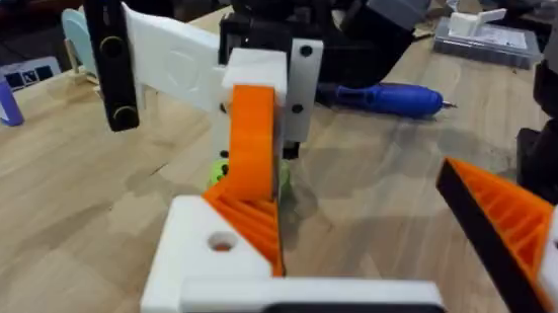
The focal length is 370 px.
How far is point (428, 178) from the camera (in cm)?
45.2
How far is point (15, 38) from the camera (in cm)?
148.0
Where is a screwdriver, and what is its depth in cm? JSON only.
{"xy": [385, 95], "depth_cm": 54.7}
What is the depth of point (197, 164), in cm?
45.4
